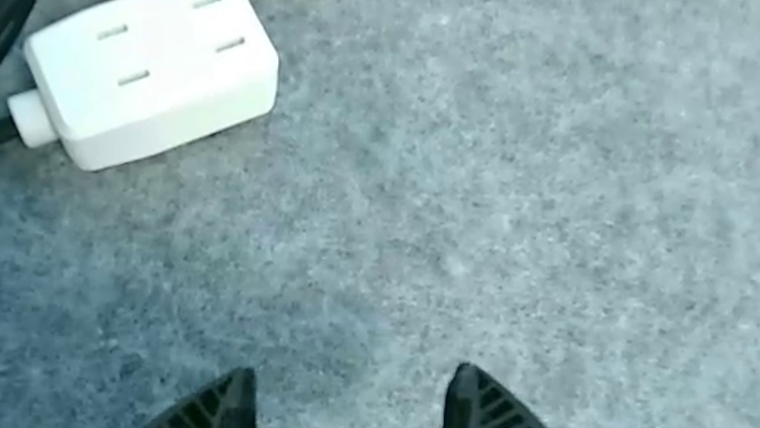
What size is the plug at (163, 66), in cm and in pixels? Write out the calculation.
Real span: about 5.7 cm
Edges: (15, 120), (264, 30)
Apparent span = sqrt((264 - 15)^2 + (120 - 30)^2) = 265 px
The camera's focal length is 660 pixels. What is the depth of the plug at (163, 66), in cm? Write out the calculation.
Distance = focal length * real span / apparent span = 660 * 5.7 / 265 = 14.2 cm
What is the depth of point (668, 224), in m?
0.180
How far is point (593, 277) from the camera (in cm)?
17.1
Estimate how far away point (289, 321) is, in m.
0.152
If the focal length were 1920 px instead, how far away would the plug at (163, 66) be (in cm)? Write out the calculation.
Distance = focal length * real span / apparent span = 1920 * 5.7 / 265 = 41.3 cm
